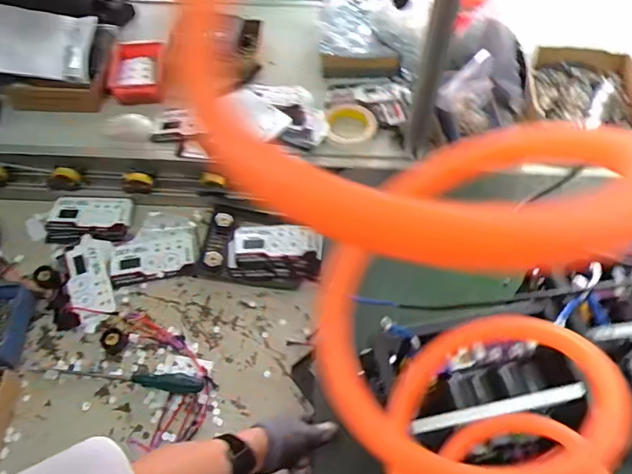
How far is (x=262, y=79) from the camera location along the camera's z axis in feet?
3.31

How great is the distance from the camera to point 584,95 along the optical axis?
975 mm

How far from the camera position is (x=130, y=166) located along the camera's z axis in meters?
0.92

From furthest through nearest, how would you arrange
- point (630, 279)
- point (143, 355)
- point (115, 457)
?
1. point (143, 355)
2. point (630, 279)
3. point (115, 457)

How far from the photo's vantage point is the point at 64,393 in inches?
30.08

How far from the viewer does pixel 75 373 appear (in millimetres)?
781

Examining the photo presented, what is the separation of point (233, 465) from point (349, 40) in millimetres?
819

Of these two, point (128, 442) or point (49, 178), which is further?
point (49, 178)

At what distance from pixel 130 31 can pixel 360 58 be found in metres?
0.52

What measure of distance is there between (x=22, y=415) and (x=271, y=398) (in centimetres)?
37.9

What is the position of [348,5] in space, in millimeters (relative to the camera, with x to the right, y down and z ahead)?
(71, -496, 1051)

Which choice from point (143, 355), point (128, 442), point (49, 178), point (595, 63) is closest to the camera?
point (128, 442)

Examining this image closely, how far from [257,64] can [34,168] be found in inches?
18.32

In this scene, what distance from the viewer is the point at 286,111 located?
0.97 meters

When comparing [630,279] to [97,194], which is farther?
[97,194]

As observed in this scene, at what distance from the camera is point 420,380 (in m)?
0.21

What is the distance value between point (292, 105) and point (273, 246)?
0.958 feet

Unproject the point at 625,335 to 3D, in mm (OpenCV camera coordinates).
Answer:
(363, 116, 563)

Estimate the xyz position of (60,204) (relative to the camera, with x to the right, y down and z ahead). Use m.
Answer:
(-0.468, -0.060, 0.902)

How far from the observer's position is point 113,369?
2.544 feet

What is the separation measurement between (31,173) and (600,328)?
94.6cm

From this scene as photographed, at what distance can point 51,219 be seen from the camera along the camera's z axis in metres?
0.88

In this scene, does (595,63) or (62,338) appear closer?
(62,338)
